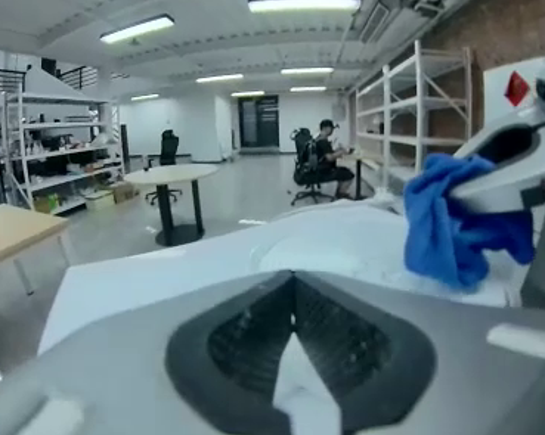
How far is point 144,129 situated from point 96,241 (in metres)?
4.312

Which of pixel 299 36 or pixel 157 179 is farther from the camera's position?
pixel 299 36

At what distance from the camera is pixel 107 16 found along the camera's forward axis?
1.560 meters

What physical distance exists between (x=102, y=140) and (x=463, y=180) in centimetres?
460.2

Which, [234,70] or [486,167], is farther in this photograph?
[234,70]

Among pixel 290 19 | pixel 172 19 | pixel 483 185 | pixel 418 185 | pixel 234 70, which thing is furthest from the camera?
pixel 234 70

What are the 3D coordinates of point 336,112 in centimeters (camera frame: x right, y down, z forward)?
(162.1, -260.4, 499.9)

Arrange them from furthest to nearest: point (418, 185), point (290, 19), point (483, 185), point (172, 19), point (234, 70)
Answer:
1. point (234, 70)
2. point (290, 19)
3. point (172, 19)
4. point (418, 185)
5. point (483, 185)

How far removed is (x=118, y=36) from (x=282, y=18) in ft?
7.646

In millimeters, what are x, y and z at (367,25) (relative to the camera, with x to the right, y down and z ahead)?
(1325, -2584, 2146)

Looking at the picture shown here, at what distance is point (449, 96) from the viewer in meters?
1.830

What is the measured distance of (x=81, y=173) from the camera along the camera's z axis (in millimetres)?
2984

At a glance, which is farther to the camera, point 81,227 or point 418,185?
point 81,227

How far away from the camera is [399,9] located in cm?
155.7

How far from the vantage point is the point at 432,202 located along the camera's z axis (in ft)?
0.514

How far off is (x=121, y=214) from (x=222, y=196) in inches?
62.42

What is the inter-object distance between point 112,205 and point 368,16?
5007mm

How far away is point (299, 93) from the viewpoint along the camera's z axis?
193.74 inches

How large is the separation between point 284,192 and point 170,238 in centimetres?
213.9

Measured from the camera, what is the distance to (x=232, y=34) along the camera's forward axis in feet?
9.439

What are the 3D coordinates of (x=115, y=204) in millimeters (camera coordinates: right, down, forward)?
(-2654, -110, 3383)

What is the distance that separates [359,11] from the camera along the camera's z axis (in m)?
2.043

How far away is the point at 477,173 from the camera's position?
135 mm
